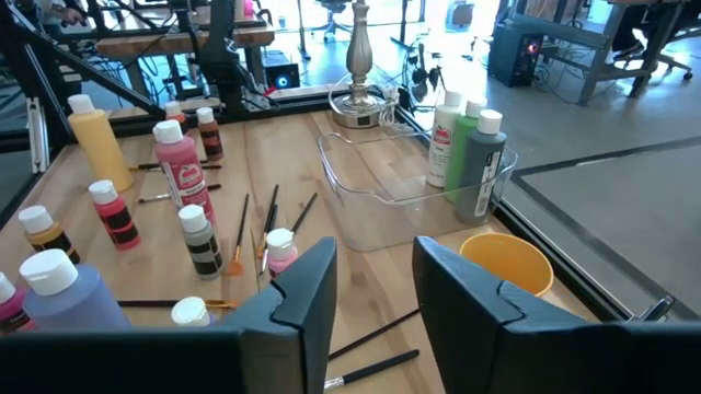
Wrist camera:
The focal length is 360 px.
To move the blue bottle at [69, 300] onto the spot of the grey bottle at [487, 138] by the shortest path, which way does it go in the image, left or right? right
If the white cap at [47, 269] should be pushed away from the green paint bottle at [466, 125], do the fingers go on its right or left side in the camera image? right
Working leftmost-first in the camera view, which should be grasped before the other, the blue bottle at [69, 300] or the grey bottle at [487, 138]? the blue bottle
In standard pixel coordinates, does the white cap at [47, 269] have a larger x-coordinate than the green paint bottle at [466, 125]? no
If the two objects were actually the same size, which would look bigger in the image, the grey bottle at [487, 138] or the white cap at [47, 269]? the white cap
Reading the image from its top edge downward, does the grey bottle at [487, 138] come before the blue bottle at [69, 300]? yes
